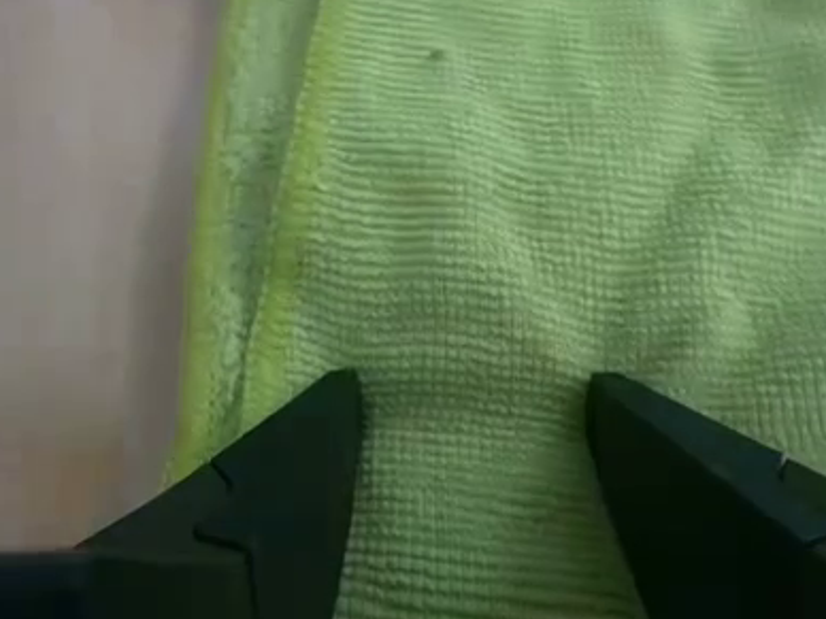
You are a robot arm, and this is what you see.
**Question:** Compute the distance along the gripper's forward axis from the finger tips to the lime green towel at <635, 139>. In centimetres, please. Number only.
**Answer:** 2.1

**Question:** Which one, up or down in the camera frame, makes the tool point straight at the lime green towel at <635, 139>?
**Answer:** up

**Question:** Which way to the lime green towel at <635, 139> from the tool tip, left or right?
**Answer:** right

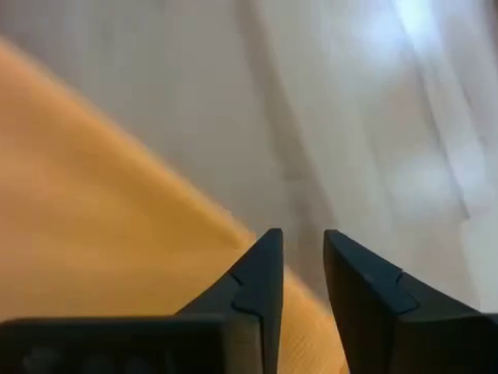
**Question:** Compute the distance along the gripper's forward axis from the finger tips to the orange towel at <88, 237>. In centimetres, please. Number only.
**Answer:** 1.6

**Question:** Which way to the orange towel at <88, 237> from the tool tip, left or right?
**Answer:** left

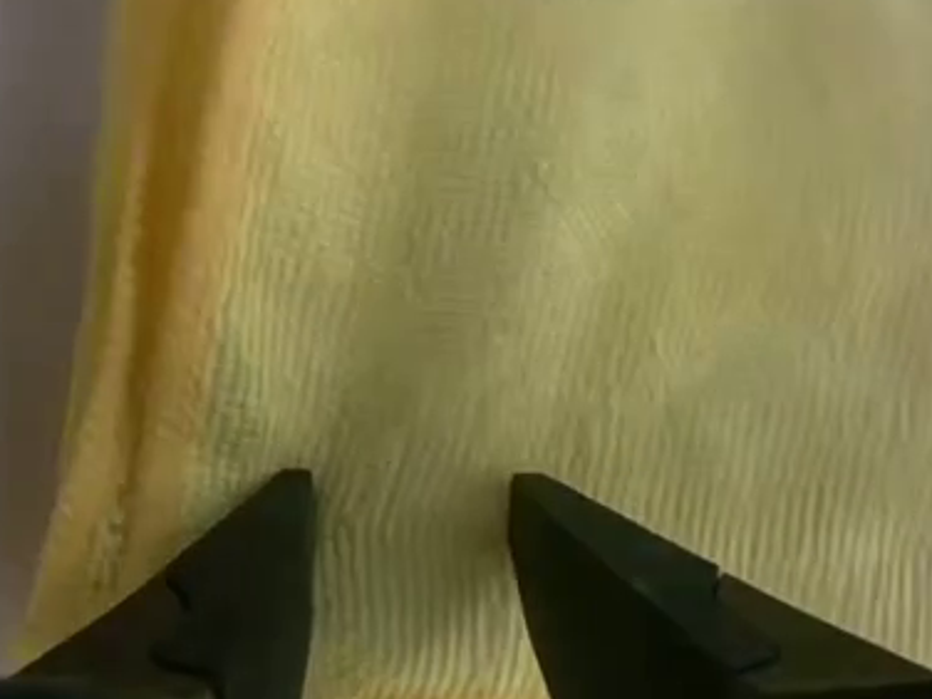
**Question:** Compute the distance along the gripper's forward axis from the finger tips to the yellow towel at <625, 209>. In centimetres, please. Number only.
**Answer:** 1.8

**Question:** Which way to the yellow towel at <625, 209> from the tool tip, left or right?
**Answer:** right

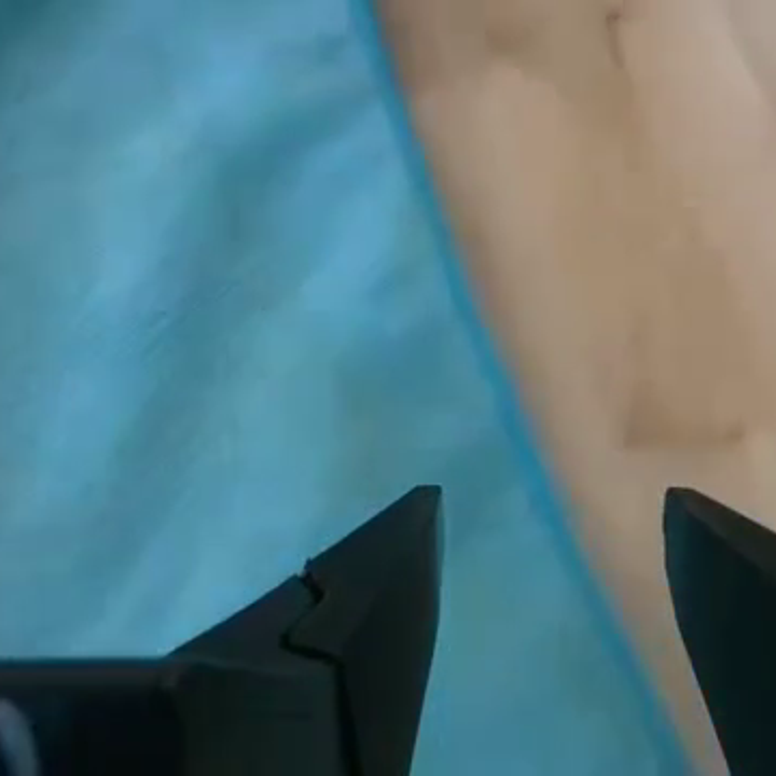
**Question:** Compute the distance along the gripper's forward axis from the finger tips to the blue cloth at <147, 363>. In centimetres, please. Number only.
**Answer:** 5.2

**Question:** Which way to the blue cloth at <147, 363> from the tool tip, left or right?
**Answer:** left

